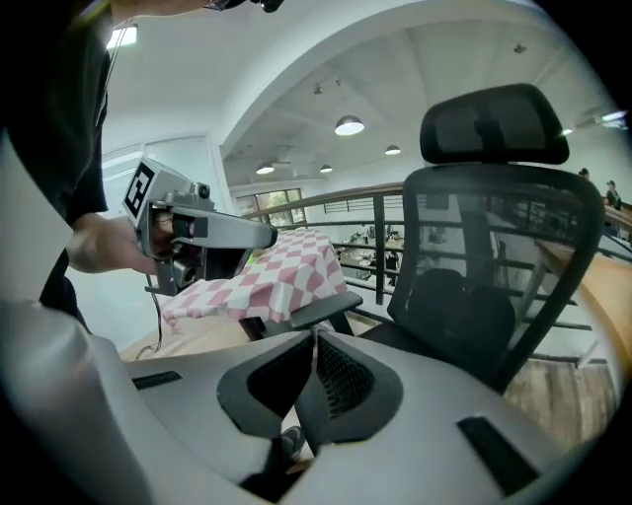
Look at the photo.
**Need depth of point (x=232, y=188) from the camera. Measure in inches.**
That's 167.7 in.

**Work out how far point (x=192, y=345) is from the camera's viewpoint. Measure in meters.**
About 1.090 m.

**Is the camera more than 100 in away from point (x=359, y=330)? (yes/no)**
No

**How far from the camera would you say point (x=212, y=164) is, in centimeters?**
The depth is 167.2 cm.

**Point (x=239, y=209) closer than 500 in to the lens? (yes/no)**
Yes

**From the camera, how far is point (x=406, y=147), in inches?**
The camera is 171.6 in from point (x=406, y=147).

